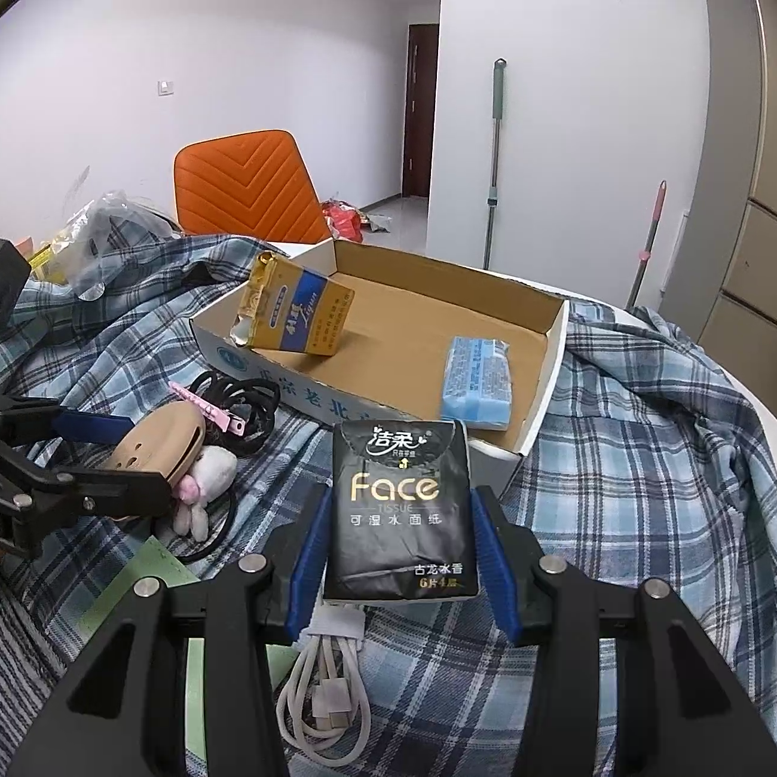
To shift a digital zoom from framing the small plush toy at <211, 473> to framing the blue tissue pack at <476, 389>, which horizontal direction must the view pan in the image, right or left?
(A) right (B) left
Answer:
A
After rotating the image 360 degrees, does the blue tissue pack at <476, 389> appear to the left of the small plush toy at <211, 473>?
(A) no (B) yes
Answer:
A
